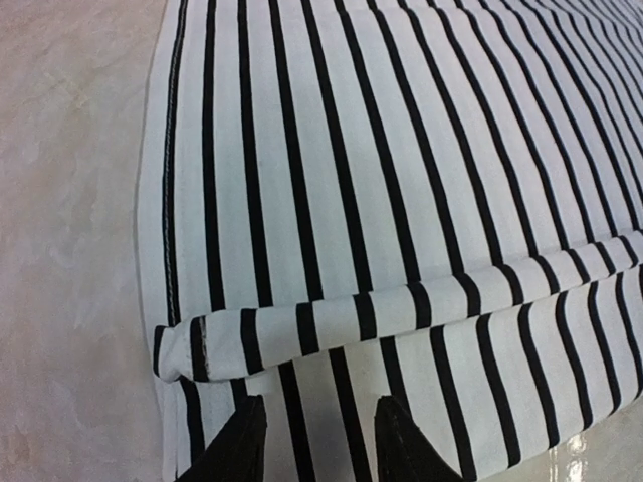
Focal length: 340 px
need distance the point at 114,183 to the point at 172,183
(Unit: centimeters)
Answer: distance from the point at 114,183 to the point at 172,183 is roughly 3.4cm
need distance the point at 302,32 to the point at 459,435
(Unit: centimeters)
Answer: distance from the point at 302,32 to the point at 459,435 is roughly 20.2cm
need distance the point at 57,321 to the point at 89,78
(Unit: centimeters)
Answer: distance from the point at 57,321 to the point at 89,78 is roughly 14.4cm
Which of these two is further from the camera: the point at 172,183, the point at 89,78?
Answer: Depth comparison of the point at 172,183 and the point at 89,78: the farther is the point at 89,78.
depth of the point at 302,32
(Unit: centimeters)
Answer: The point at 302,32 sits 16.2cm from the camera.
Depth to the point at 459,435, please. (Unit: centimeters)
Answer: The point at 459,435 sits 10.6cm from the camera.
